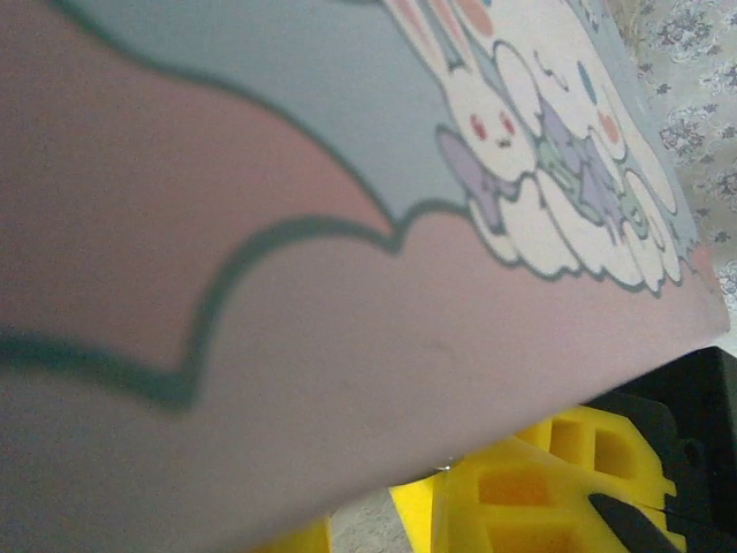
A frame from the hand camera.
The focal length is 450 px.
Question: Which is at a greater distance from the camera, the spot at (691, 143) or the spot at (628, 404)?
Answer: The spot at (691, 143) lies farther out.

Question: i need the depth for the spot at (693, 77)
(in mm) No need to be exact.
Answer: The camera is 505 millimetres from the spot at (693, 77).

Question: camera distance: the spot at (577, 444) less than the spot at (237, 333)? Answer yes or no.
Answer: no

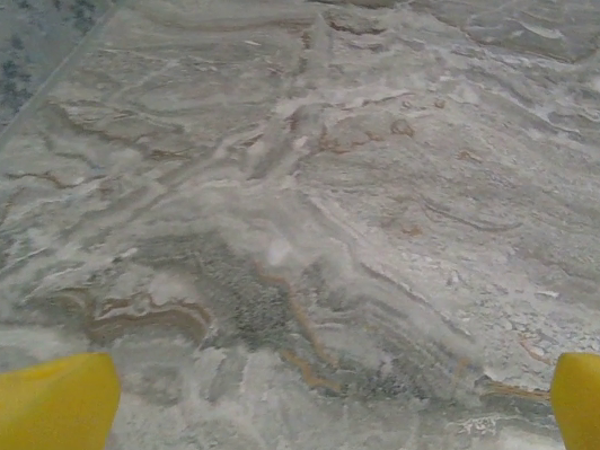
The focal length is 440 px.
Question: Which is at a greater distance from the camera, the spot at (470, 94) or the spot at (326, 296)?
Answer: The spot at (470, 94) lies farther out.

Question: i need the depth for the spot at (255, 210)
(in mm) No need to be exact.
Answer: The camera is 231 millimetres from the spot at (255, 210).

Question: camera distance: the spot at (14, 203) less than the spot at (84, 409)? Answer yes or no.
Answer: no

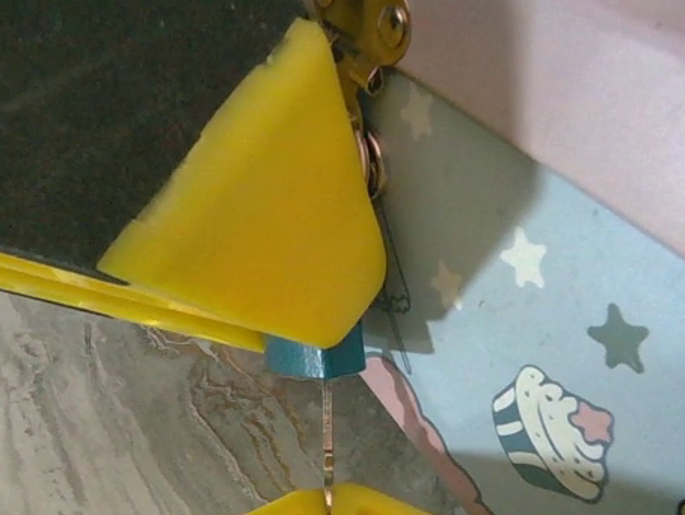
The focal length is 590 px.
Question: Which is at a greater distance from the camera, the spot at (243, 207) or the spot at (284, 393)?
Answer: The spot at (284, 393) lies farther out.

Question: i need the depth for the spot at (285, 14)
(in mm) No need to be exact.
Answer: The camera is 66 millimetres from the spot at (285, 14).

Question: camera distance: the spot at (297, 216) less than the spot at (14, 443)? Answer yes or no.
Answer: yes

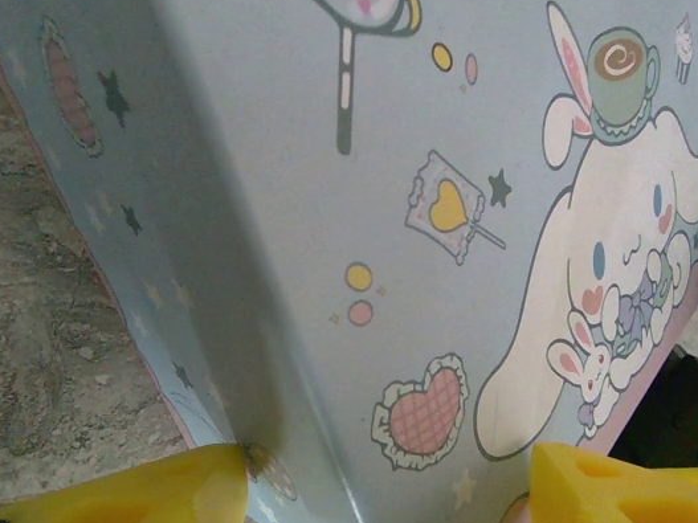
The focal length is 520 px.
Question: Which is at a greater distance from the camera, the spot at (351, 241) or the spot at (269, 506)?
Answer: The spot at (269, 506) lies farther out.

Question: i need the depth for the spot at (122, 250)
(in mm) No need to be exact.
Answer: The camera is 92 millimetres from the spot at (122, 250).

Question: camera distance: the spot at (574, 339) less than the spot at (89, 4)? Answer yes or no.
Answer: no

